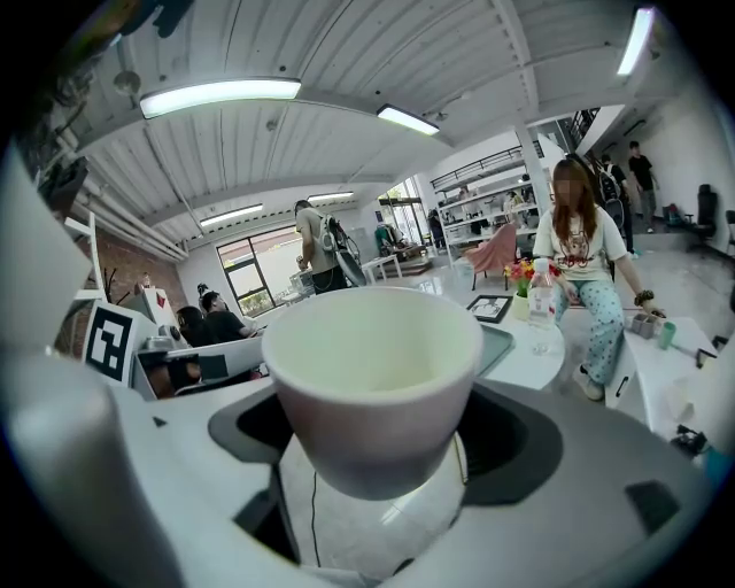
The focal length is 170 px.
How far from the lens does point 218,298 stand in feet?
4.79

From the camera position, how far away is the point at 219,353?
113 mm

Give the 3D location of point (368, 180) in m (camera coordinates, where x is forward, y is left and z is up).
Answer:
(3.809, 0.133, 2.752)

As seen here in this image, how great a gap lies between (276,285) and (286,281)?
0.31 meters

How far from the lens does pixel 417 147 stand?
2953 mm

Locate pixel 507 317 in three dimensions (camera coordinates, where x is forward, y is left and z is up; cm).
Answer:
(50.5, -45.5, -8.2)

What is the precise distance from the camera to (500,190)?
2411 millimetres

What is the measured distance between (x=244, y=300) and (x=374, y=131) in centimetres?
490.2

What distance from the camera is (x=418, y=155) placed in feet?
10.98

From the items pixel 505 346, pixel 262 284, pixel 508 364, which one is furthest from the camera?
pixel 262 284

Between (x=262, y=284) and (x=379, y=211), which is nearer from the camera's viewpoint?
(x=262, y=284)

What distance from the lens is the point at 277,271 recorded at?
178.74 inches

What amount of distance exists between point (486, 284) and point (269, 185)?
13.219 ft

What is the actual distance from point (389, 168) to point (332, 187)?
1499mm

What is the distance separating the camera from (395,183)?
4.33 meters

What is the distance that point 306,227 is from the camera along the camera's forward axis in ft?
5.09

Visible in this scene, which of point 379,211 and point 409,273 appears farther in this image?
point 379,211
